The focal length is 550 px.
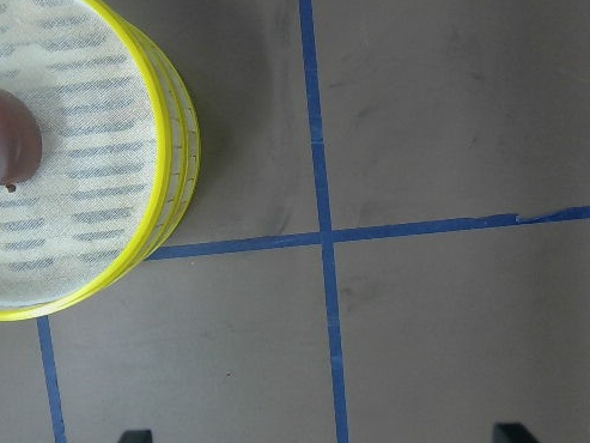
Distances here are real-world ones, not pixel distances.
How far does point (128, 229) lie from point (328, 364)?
20.7 cm

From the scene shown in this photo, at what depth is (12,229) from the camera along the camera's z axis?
1.196 feet

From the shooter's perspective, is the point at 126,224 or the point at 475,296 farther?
the point at 475,296

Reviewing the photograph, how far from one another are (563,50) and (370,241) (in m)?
0.210

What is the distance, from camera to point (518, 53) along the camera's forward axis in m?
0.437

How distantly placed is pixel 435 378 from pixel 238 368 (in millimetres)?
166

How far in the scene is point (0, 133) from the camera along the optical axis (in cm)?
33.1

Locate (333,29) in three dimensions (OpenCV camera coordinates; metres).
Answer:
(0.030, -0.150, 0.434)

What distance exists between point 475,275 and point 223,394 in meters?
0.234

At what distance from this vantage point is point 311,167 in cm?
44.7

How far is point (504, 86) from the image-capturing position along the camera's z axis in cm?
44.0

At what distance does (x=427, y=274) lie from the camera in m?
0.458

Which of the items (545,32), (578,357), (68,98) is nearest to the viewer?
(68,98)

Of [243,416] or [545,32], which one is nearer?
[545,32]

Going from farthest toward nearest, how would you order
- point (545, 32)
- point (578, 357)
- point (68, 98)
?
1. point (578, 357)
2. point (545, 32)
3. point (68, 98)

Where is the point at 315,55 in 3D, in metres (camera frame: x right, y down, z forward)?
(0.016, -0.130, 0.437)

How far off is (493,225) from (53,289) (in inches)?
13.28

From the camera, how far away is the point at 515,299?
18.13 inches

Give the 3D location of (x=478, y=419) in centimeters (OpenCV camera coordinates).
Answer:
(15.6, 16.9, 47.2)

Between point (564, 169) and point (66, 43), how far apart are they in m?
0.381

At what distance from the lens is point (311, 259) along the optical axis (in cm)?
45.6

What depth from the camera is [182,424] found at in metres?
0.472

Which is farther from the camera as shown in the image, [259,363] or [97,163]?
[259,363]
